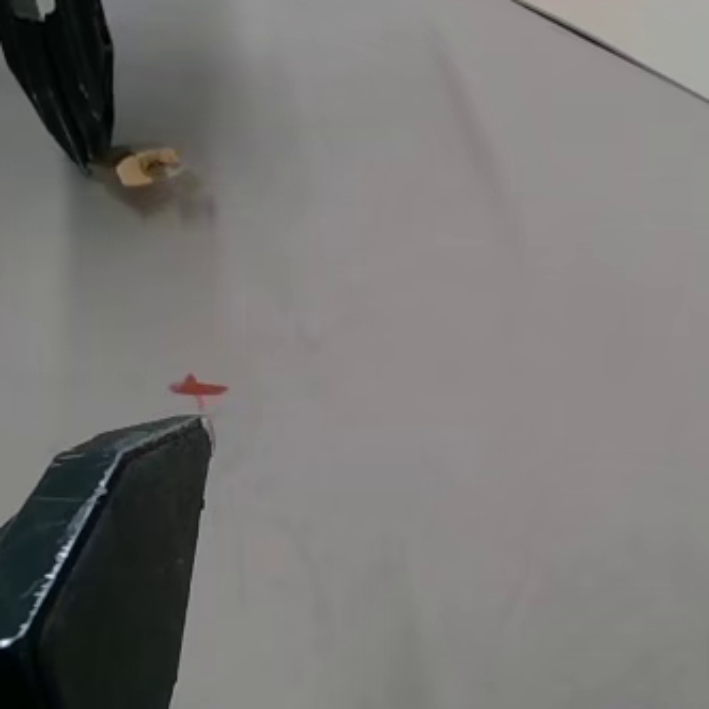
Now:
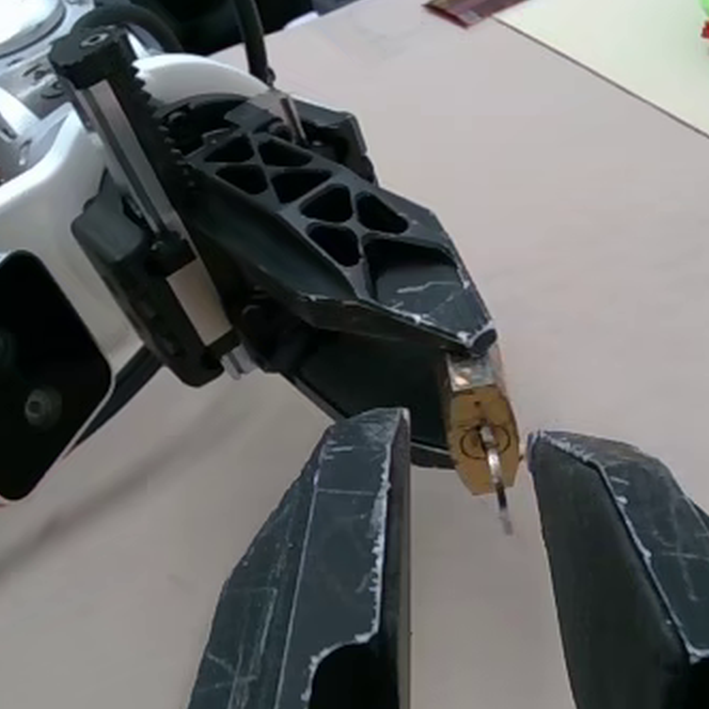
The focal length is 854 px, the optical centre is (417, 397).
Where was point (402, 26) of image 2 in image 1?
out of view
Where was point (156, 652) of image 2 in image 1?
out of view
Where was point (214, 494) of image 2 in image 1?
out of view
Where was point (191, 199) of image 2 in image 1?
out of view
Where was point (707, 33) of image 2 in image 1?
out of view
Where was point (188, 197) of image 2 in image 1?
out of view
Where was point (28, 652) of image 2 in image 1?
out of view
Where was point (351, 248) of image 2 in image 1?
out of view
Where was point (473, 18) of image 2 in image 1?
out of view
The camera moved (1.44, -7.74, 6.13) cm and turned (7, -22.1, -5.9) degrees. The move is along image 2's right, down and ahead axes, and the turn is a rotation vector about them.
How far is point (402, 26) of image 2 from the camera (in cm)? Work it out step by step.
Match in image 1: out of view, so can't triangulate
Depth ≈ 54.8 cm
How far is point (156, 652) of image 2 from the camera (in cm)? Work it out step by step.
Match in image 1: out of view, so can't triangulate
Depth ≈ 24.8 cm
